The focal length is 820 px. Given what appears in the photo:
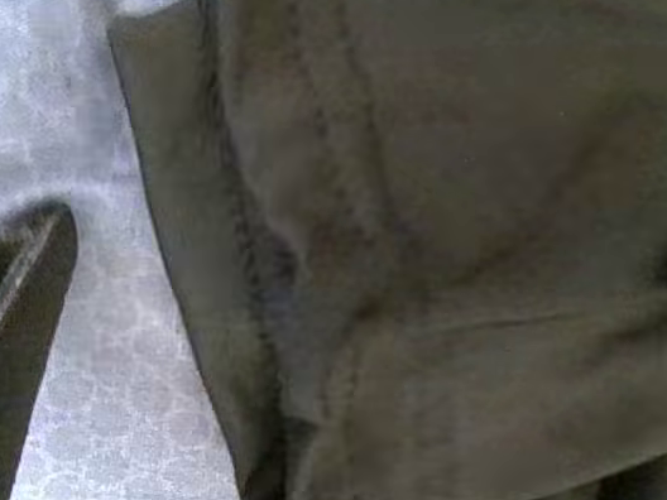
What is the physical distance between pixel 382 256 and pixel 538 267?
0.018 meters

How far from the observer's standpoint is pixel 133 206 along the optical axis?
11.9 centimetres

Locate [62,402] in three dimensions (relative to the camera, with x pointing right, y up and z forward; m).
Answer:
(-0.047, -0.026, 0.138)

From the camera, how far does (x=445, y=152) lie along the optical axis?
0.291 feet

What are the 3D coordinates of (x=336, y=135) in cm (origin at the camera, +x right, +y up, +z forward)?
(0.0, 1.2, 8.6)

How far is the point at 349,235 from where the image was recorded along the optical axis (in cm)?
8.9

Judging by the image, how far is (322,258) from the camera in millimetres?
89

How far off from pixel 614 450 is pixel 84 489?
9.4 cm

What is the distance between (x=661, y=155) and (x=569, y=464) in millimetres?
39

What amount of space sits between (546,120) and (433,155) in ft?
0.043

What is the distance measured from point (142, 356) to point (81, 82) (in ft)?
0.157

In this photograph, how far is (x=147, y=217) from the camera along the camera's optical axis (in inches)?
4.56

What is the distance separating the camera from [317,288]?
0.292ft

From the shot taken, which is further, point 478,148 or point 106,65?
point 106,65

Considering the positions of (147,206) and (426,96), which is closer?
(426,96)

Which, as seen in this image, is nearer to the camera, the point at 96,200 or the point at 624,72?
the point at 624,72

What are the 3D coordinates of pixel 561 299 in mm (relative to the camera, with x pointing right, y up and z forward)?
(26, -6, 94)

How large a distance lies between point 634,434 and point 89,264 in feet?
0.269

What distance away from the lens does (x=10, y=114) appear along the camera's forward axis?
117 millimetres

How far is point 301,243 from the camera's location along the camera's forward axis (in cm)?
8.8

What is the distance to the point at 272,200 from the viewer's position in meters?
0.086
